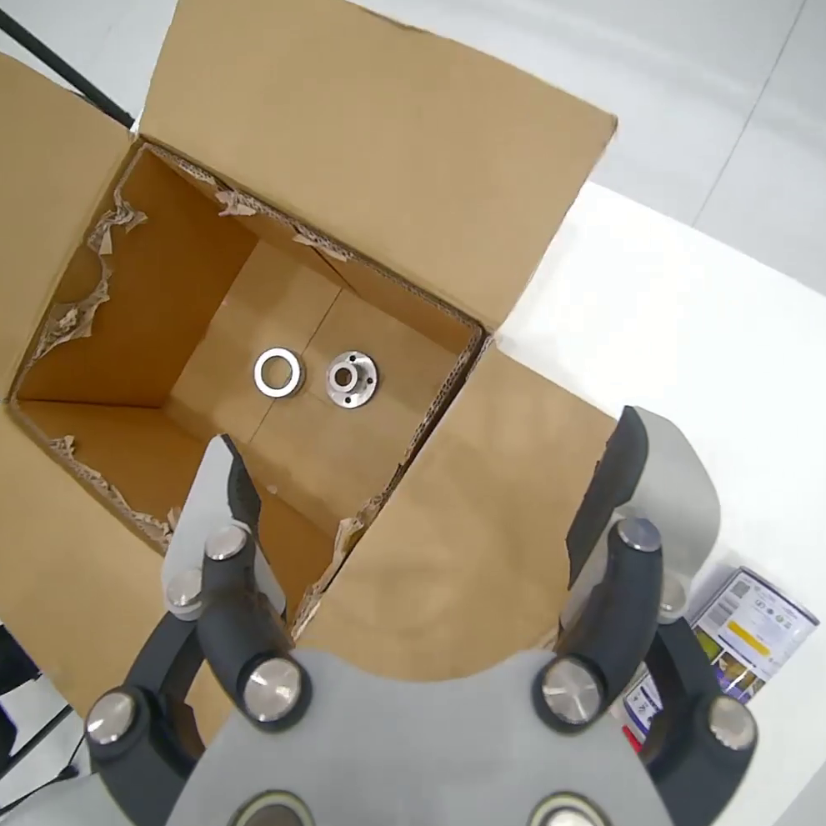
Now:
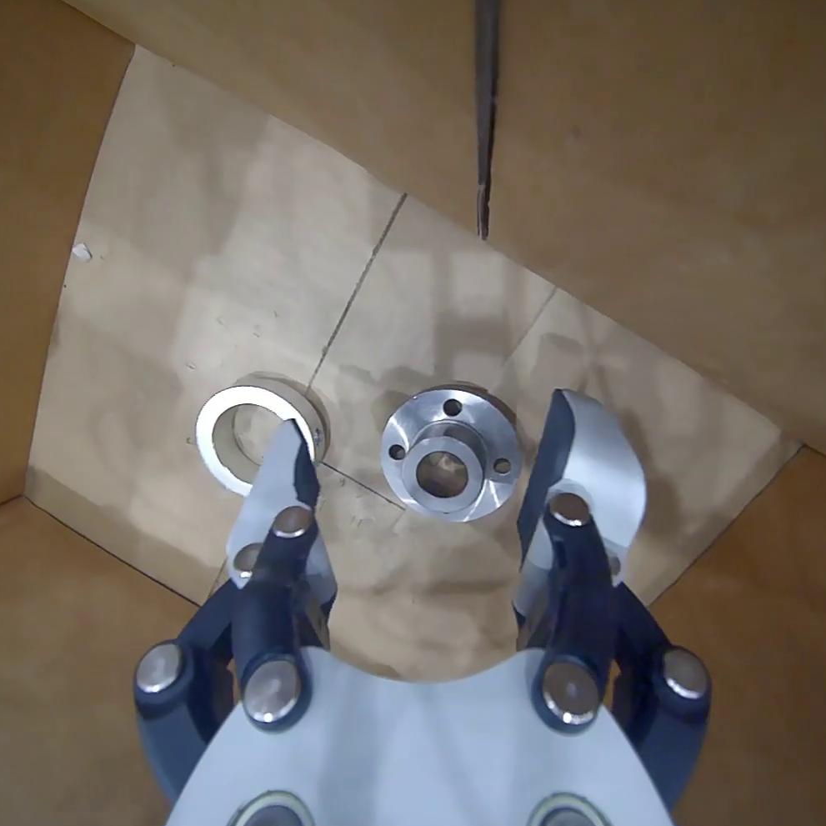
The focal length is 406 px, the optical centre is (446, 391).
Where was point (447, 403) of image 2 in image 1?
[351, 358]
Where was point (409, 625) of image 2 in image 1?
[330, 472]
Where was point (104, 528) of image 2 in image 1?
[196, 427]
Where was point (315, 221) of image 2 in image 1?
[311, 294]
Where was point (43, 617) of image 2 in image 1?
[165, 446]
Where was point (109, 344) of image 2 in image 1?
[226, 339]
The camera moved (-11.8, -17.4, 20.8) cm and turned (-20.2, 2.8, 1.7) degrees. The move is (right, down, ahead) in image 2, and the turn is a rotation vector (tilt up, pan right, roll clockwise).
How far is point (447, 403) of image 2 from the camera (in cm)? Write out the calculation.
In image 1: (351, 358)
Lens distortion: small
Corrected for the turn = (351, 358) rotated by (20.2, -2.8, -1.7) degrees = (316, 205)
Shift in y = 205 - 403 = -198 px
Pixels from centre = 205 - 391 = -186 px
Depth = (focal length * move down - pixels from centre * move ahead) / shift = (406 * (-17.4) - (-186) * 20.8) / (-198) = (-7064.4 - (-3868.8)) / (-198) = -3195.6 / (-198) = 16.1 cm
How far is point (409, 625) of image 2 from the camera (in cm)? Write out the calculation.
In image 1: (330, 472)
Lens distortion: small
Corrected for the turn = (330, 472) rotated by (20.2, -2.8, -1.7) degrees = (310, 331)
Shift in y = 331 - 625 = -294 px
Pixels from centre = 331 - 391 = -60 px
Depth = (focal length * move down - pixels from centre * move ahead) / shift = (406 * (-17.4) - (-60) * 20.8) / (-294) = (-7064.4 - (-1248)) / (-294) = -5816.4 / (-294) = 19.8 cm
